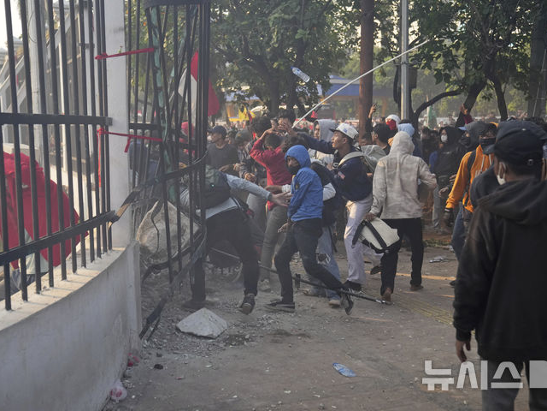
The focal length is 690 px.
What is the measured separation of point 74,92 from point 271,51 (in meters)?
12.0

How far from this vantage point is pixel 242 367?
508cm

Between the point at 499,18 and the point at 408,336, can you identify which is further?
the point at 499,18

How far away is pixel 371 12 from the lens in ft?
42.6

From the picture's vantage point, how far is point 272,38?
15.0 metres

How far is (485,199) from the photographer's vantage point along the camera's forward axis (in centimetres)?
297

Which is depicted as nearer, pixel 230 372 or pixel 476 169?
pixel 230 372

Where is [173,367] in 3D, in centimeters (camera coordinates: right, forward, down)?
(-72, 495, 116)

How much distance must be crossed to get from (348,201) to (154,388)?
13.1ft

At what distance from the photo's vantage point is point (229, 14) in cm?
1572

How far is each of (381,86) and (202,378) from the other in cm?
7083

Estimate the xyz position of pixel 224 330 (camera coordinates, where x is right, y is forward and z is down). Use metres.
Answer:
(-0.42, 5.91, 1.07)

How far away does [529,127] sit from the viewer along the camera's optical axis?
3200 mm

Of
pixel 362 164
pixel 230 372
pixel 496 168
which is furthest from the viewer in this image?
pixel 362 164

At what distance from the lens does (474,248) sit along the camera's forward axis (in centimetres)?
299

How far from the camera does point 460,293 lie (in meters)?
3.05

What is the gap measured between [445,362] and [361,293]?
2.23 m

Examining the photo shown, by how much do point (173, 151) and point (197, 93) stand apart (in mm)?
722

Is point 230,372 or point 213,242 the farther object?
point 213,242

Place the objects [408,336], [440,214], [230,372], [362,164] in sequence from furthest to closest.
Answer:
[440,214]
[362,164]
[408,336]
[230,372]

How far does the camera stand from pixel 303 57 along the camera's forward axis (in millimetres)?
15981

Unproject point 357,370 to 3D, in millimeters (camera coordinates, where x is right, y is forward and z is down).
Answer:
(619, 5092, 1210)

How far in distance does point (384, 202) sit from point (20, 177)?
4908 millimetres
